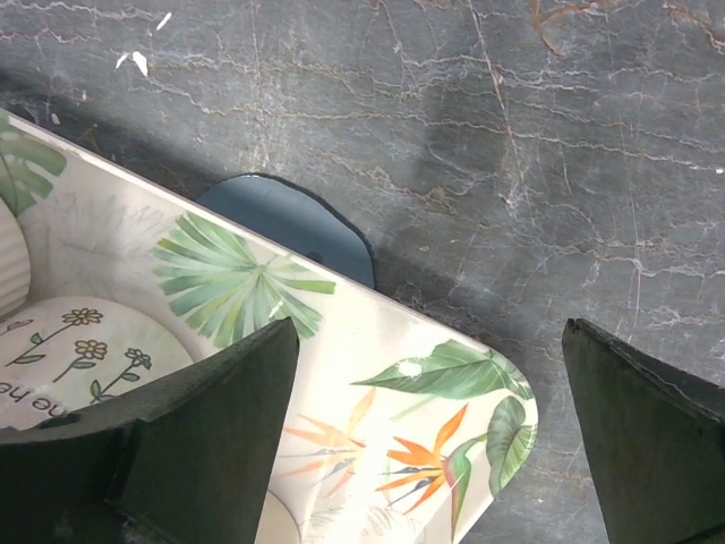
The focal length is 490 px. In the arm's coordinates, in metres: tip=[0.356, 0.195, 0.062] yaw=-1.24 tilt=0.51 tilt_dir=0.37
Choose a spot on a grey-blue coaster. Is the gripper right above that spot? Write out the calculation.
Grey-blue coaster: at (257, 201)
Where the gripper would land: (433, 265)
Gap right in the picture ≈ -0.069 m
Gap up in the picture ≈ 0.027 m
Picture right, in the arm's axes = (cos(yaw), sin(yaw)) = (cos(-1.24), sin(-1.24)) = (0.325, -0.946)
Picture up, in the arm's axes = (-sin(yaw), cos(yaw)) = (0.946, 0.325)
Move = gap right × picture right + gap up × picture up = -0.069 × (0.325, -0.946) + 0.027 × (0.946, 0.325) = (0.003, 0.074) m
Target = tip + move = (0.356, 0.195) + (0.003, 0.074) = (0.359, 0.269) m
Length of the move = √(0.003² + 0.074²) = 0.074 m
Lined up (within 0.02 m)? 0.074 ≥ 0.02, so no
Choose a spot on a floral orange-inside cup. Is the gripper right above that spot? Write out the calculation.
Floral orange-inside cup: at (77, 350)
Where the gripper would land: (433, 265)
Gap right in the picture ≈ -0.122 m
Gap up in the picture ≈ -0.015 m
Picture right, in the arm's axes = (cos(yaw), sin(yaw)) = (cos(-1.24), sin(-1.24)) = (0.325, -0.946)
Picture up, in the arm's axes = (-sin(yaw), cos(yaw)) = (0.946, 0.325)
Move = gap right × picture right + gap up × picture up = -0.122 × (0.325, -0.946) + (-0.015) × (0.946, 0.325) = (-0.054, 0.111) m
Target = tip + move = (0.356, 0.195) + (-0.054, 0.111) = (0.302, 0.306) m
Length of the move = √((-0.054)² + 0.111²) = 0.123 m
Lined up (within 0.02 m)? 0.123 ≥ 0.02, so no
